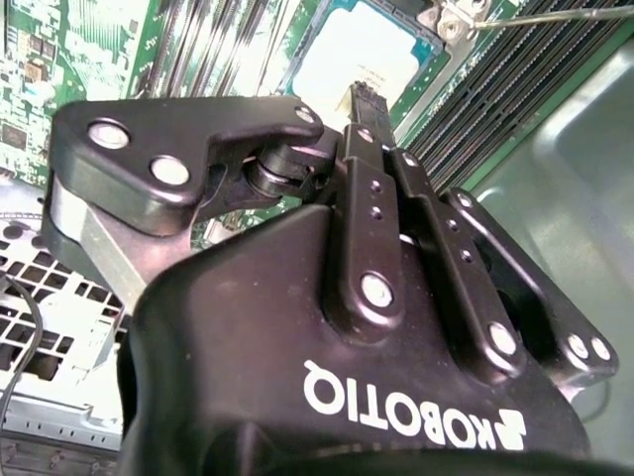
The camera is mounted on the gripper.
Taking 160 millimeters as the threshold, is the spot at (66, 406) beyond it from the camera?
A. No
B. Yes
B
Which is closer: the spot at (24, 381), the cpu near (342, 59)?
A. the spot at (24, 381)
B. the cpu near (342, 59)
B
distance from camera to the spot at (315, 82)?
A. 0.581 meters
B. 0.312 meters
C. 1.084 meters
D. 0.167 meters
D
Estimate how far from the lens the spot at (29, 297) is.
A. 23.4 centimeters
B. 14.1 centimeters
A
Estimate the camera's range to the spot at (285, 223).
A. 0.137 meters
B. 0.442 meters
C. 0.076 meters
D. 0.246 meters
C
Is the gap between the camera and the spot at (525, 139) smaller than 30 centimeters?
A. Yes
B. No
A
